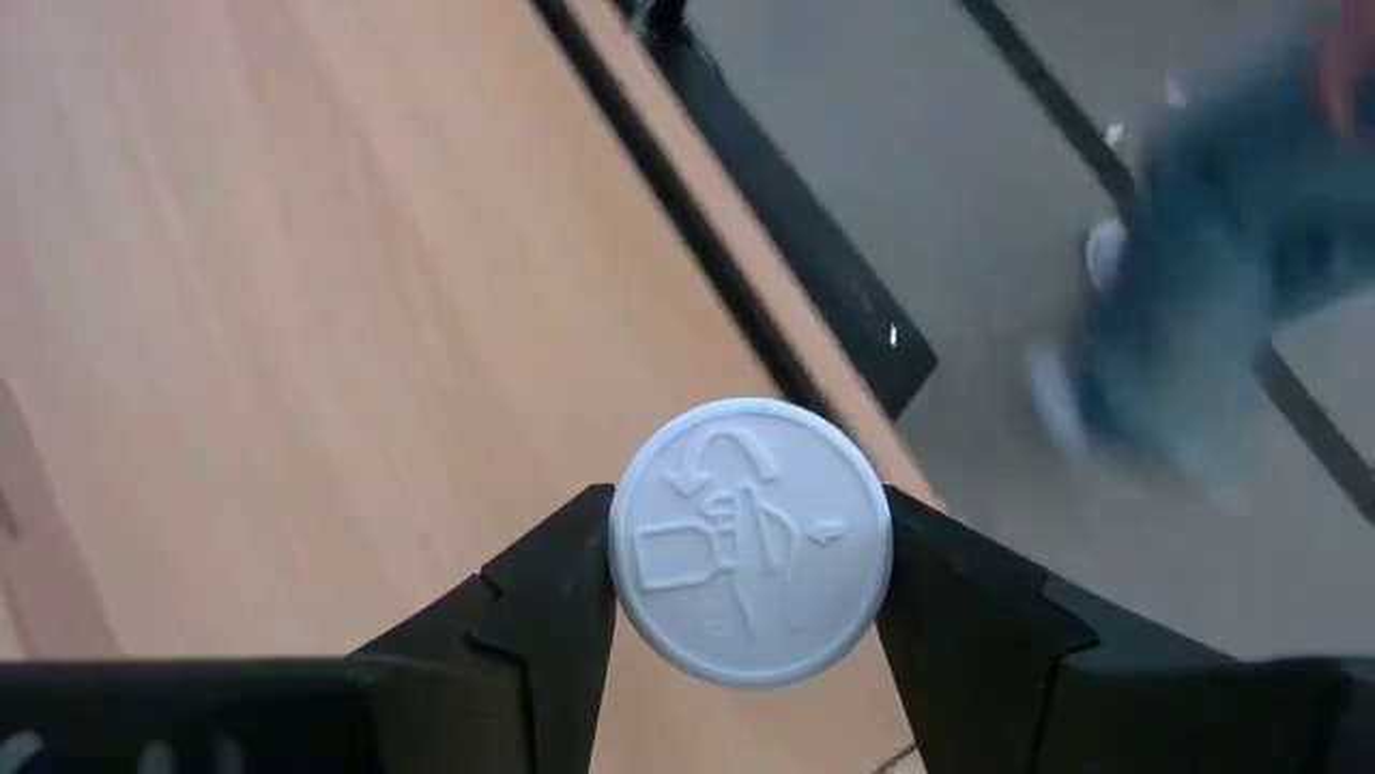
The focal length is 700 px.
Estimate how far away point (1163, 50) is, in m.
1.373
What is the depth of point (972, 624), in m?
0.073
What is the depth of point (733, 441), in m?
0.096
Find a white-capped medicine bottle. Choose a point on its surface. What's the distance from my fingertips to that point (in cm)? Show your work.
Where the fingertips would meet: at (748, 510), depth ≈ 10.9 cm
White-capped medicine bottle: at (750, 545), depth ≈ 9.3 cm
Forward = object depth − fingertip depth = 9.3 − 10.9 = -1.6 cm
Right of the fingertips ≈ -0.1 cm
Down from the fingertips ≈ 0.2 cm
Total distance = √(forward² + right² + down²) = √((-1.6)² + (-0.1)² + 0.2²) = 1.6 cm
